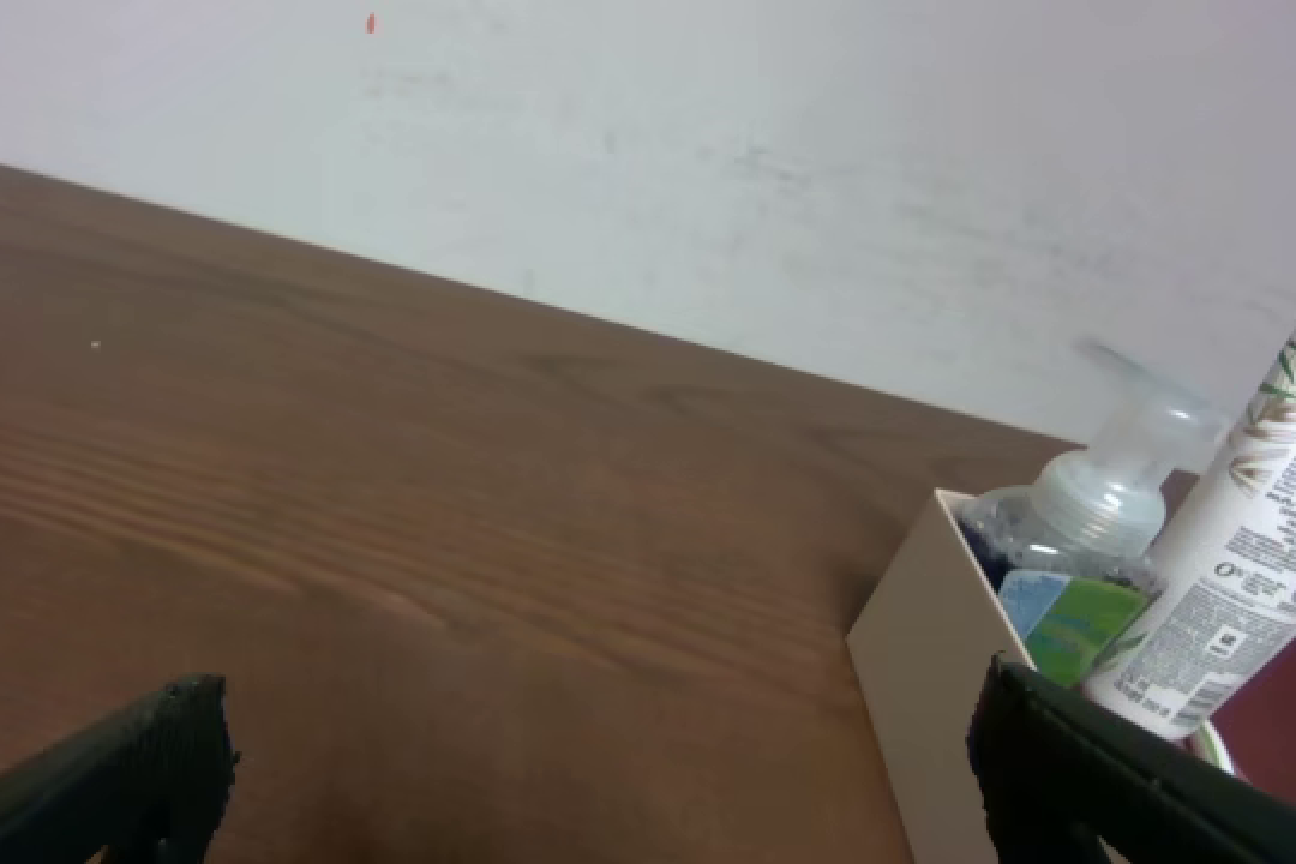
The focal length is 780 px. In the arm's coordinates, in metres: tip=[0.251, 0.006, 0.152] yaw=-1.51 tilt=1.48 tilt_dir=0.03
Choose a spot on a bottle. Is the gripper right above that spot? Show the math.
Bottle: at (1249, 553)
Where the gripper would land: below the picture
Offset right in the picture ≈ 0.267 m
Offset up in the picture ≈ 0.156 m
Picture right, in the arm's axes = (cos(yaw), sin(yaw)) = (cos(-1.51), sin(-1.51)) = (0.061, -0.998)
Picture up, in the arm's axes = (-sin(yaw), cos(yaw)) = (0.998, 0.061)
Move = offset right × picture right + offset up × picture up = 0.267 × (0.061, -0.998) + 0.156 × (0.998, 0.061) = (0.172, -0.257) m
New position = tip + move = (0.251, 0.006) + (0.172, -0.257) = (0.423, -0.251) m
Distance to move = √(0.172² + (-0.257)²) = 0.309 m
Lined up (within 0.02 m)? 0.309 ≥ 0.02, so no
